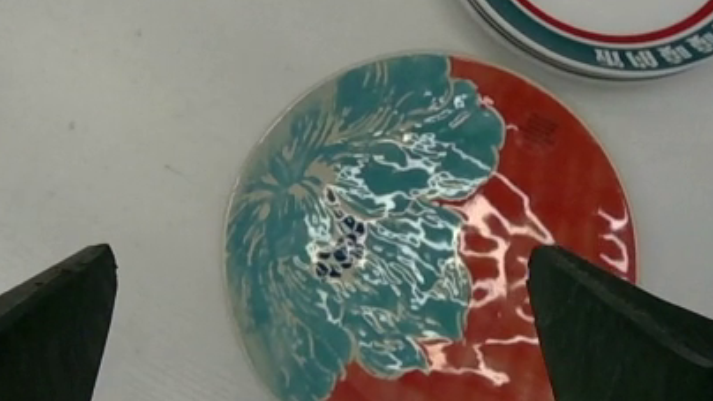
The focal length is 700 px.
Estimate how much forward motion is left before the fingertips draw even with the flat red-and-teal plate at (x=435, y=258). A rough figure will do. Use a full sentence.

The forward offset of the flat red-and-teal plate from the gripper's fingertips along the approach axis is 122 mm.

Before grasping the flat red-and-teal plate, should you move the gripper right? Yes or no?

yes

